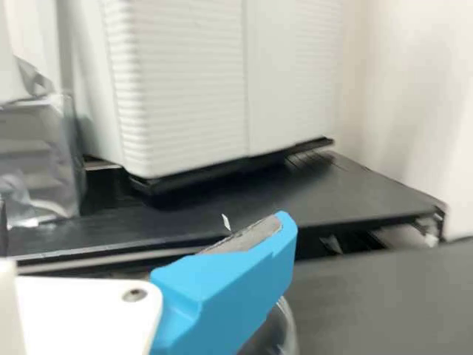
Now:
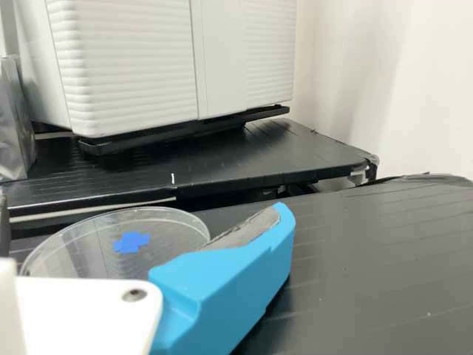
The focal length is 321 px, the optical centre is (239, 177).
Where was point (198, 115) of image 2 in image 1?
[248, 152]
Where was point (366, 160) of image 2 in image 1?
[434, 207]
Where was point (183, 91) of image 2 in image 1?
[234, 128]
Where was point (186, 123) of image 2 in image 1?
[234, 160]
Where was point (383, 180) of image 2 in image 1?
[465, 238]
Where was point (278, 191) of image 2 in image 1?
[337, 238]
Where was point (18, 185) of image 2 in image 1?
[71, 224]
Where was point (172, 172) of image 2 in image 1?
[223, 214]
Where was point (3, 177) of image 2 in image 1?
[56, 215]
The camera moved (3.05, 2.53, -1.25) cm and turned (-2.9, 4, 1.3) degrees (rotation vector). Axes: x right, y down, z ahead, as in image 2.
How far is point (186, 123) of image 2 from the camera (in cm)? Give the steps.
In image 1: (234, 160)
Lens distortion: small
Without the rotation = (234, 160) rotated by (2.9, -4, -1.3) degrees = (211, 144)
Parallax in x = 211 - 186 = 25 px
Pixels from centre = 211 - 239 = -28 px
Depth = (focal length × move right - pixels from centre × move ahead) / parallax = (321 × 3.05 - (-28) × (-1.25)) / 25 = (979.05 - 35) / 25 = 944.05 / 25 = 37.8 cm
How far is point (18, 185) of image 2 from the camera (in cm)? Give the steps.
In image 1: (71, 224)
Lens distortion: small
Without the rotation = (71, 224) rotated by (2.9, -4, -1.3) degrees = (44, 213)
Parallax in y = 213 - 185 = 28 px
Pixels from centre = 213 - 177 = 36 px
Depth = (focal length × move down - pixels from centre × move ahead) / parallax = (321 × 2.53 - 36 × (-1.25)) / 28 = (812.13 - (-45)) / 28 = 857.13 / 28 = 30.6 cm
